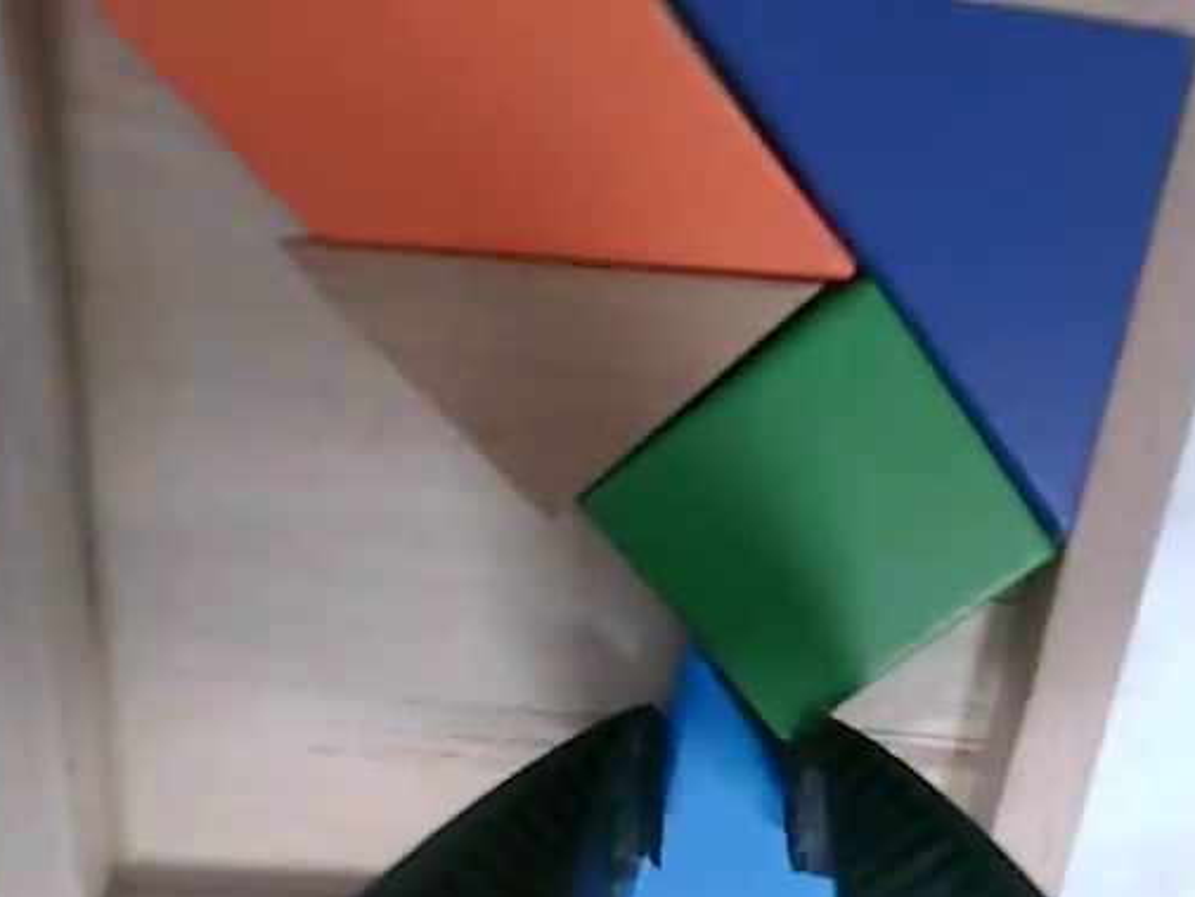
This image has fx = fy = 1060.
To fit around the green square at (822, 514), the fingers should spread 4 centimeters.
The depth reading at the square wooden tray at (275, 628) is 12 centimeters.
